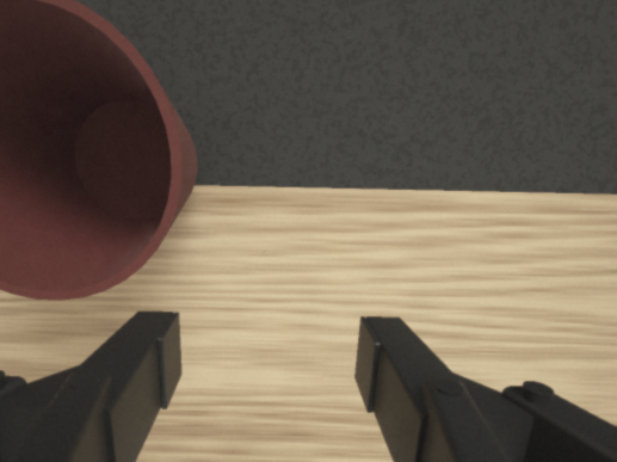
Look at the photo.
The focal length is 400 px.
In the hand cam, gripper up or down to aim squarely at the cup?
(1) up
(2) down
1
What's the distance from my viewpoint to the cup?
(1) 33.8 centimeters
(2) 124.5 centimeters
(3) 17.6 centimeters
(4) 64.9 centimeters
3
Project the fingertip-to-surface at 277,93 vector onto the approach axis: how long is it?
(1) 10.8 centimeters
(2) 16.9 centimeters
1
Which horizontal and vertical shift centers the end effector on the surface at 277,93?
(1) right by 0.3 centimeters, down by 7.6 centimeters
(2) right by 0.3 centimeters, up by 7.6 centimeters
2
